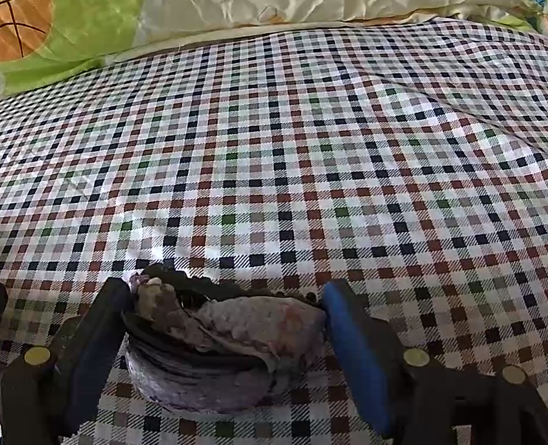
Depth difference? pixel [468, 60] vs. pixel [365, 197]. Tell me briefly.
7.3 cm more distance.
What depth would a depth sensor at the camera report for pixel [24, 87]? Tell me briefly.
29.1 cm, roughly.
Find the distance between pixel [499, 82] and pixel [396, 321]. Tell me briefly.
The distance is about 22.0 cm.
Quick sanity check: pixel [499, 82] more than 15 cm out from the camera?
Yes
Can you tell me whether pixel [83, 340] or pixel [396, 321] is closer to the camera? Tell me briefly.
Should be pixel [83, 340].
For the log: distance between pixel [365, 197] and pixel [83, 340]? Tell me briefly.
About 14.2 cm.
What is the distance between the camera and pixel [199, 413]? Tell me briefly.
Approximately 10.3 cm.
